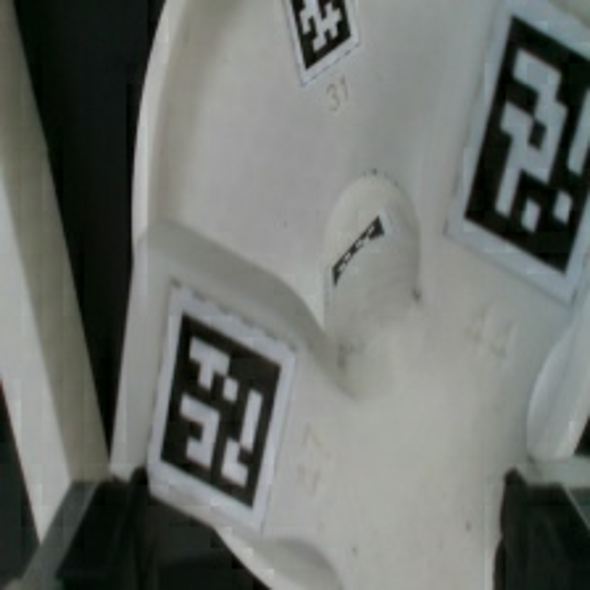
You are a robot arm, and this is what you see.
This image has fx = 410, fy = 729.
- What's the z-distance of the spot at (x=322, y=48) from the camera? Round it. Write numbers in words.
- Seventeen centimetres.
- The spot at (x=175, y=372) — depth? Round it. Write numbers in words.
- Eight centimetres.
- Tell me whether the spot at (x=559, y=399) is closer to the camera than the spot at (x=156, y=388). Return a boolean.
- False
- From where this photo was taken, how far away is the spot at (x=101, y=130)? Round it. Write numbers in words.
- Eighteen centimetres.
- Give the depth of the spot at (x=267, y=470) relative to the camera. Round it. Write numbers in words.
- Eight centimetres.
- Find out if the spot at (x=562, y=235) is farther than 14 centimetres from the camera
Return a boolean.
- False
